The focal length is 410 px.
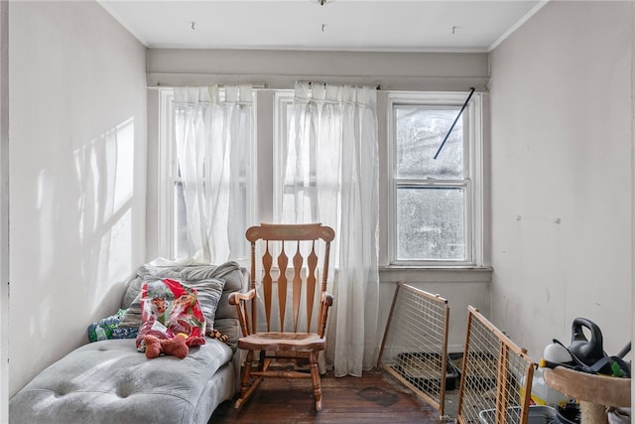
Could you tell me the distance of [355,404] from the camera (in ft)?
8.16

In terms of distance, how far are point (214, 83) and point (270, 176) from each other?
2.69 ft

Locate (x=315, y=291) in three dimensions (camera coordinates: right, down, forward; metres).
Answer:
(-0.02, 0.58, 2.97)

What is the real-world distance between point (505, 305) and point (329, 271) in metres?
1.28

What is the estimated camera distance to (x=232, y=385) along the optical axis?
247cm

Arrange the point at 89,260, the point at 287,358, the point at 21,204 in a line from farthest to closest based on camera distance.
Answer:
the point at 287,358 → the point at 89,260 → the point at 21,204

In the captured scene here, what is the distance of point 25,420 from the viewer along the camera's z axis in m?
1.62

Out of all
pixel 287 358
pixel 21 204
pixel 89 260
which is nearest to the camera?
pixel 21 204

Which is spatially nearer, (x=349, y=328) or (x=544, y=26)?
(x=544, y=26)

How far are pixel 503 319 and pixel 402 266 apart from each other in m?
0.80

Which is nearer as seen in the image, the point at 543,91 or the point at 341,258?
the point at 543,91

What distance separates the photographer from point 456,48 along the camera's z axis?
123 inches

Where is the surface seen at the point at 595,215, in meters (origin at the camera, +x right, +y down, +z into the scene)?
(1.35, 0.02, 1.98)

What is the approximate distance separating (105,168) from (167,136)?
0.76 metres

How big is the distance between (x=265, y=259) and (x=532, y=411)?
1.80m

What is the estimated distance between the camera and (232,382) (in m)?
2.46

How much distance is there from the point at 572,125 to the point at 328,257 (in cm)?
166

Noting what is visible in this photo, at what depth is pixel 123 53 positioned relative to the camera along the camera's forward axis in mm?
2770

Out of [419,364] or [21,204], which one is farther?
[419,364]

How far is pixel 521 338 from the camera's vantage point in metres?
2.66

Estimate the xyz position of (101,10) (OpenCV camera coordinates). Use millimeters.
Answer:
(-1329, -1240, 2504)

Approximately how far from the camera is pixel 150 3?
2502 millimetres

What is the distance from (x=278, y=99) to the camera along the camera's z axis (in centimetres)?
319
